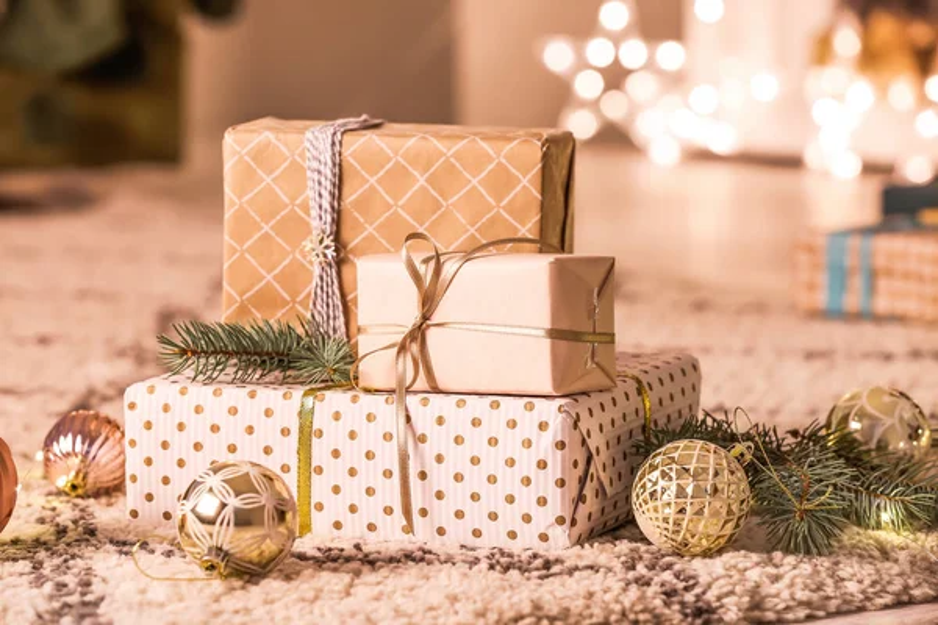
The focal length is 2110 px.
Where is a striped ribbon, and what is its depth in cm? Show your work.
Location: (327, 219)
Edge pixels: (324, 332), (330, 122)
Span in the image = √((330 - 324)² + (332 - 122)²) = 210 px
Real span ≈ 12.0 cm
Depth = focal length × real span / span in the image = 2110 × 12.0 / 210 = 120.6 cm
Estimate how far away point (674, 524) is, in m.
1.07
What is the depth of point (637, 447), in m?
1.15
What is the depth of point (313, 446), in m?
1.12
